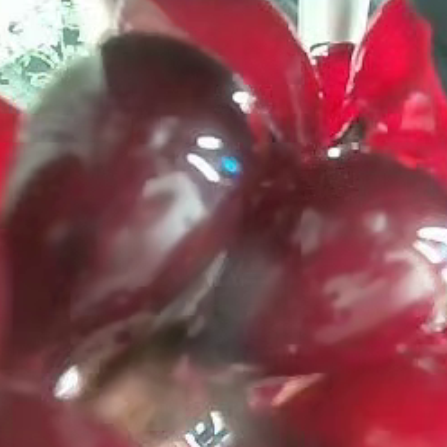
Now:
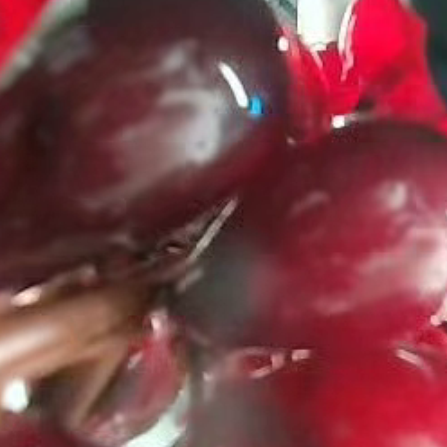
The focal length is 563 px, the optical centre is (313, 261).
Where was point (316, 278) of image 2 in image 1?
moved
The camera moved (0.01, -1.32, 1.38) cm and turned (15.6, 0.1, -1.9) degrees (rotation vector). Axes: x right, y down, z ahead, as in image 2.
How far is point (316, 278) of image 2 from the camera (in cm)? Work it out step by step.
In image 1: it moved, so can't triangulate
Estimated depth ≈ 8.7 cm
